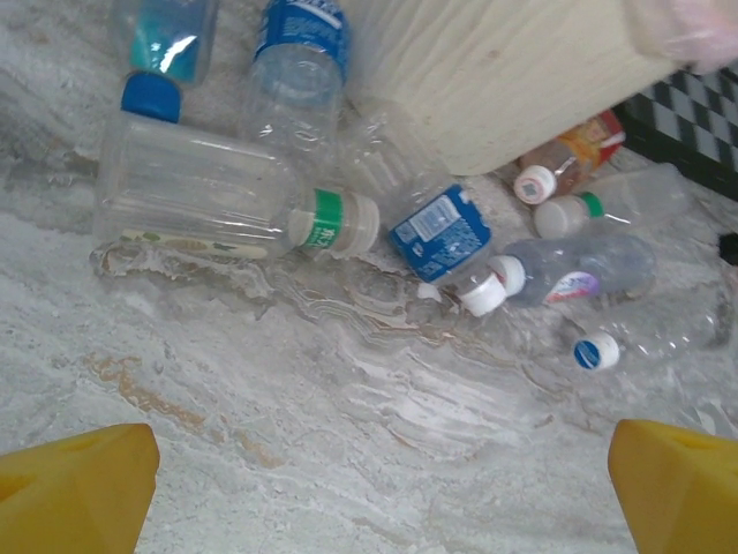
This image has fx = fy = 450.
Seen from the wrist camera, if the arm fetches the blue-labelled bottle at (163, 39) and brings it back to the gripper's starting point, is the trip out a move to the left?

yes

To keep clear of the blue-labelled bottle at (163, 39), which way should the gripper head, left or right, from the camera's view?

right

In the camera view, is neither 'the gripper is left of the blue-white cap at (152, 95)' nor 'the blue-white cap at (152, 95) is right of the gripper' false?

no

